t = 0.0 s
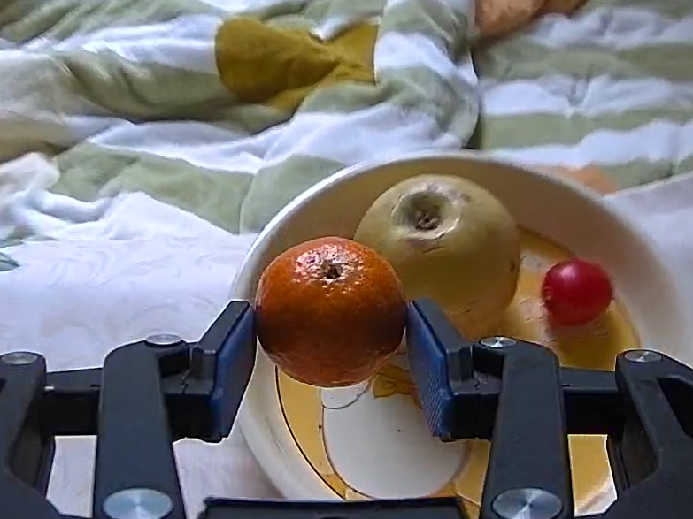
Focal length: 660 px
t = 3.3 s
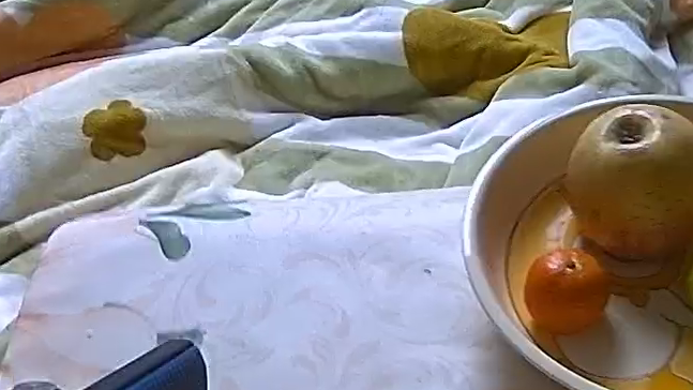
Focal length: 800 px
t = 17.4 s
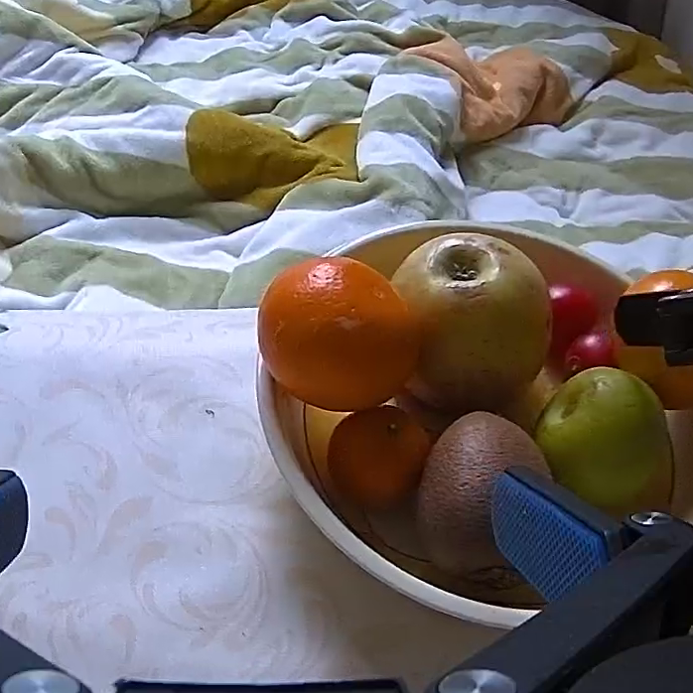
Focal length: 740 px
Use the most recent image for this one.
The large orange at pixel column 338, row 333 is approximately 2.1 inches in width.
